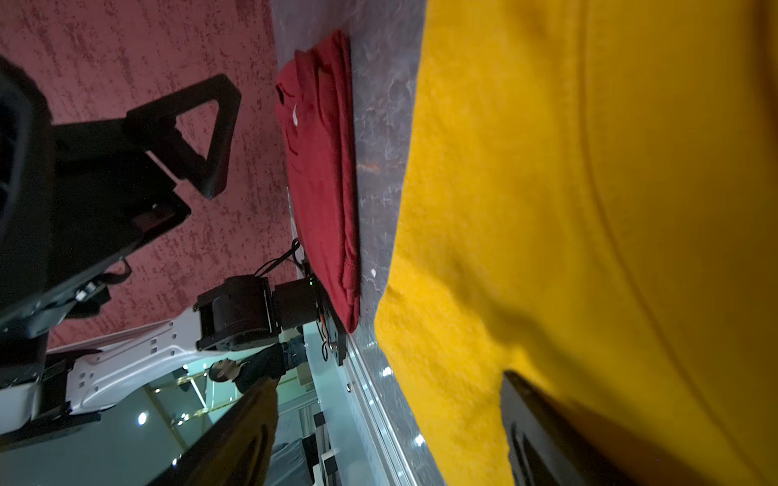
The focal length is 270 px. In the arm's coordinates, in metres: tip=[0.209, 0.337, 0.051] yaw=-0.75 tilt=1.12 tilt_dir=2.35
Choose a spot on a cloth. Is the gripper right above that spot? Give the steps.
Cloth: at (584, 260)
Going straight down, the gripper lands at: (471, 356)
Error right in the image: about 0.027 m
Error up in the image: about 0.054 m
Image right, in the arm's axes = (cos(yaw), sin(yaw)) = (cos(-0.75), sin(-0.75)) = (0.732, -0.682)
Image up, in the arm's axes = (-sin(yaw), cos(yaw)) = (0.682, 0.732)
Move = error right * image right + error up * image up = 0.027 * (0.732, -0.682) + 0.054 * (0.682, 0.732) = (0.057, 0.021) m
New position = tip + move = (0.209, 0.337) + (0.057, 0.021) = (0.266, 0.358) m
Length of the move = sqrt(0.057^2 + 0.021^2) = 0.061 m
Lined up (within 0.02 m)? 0.061 >= 0.02, so no
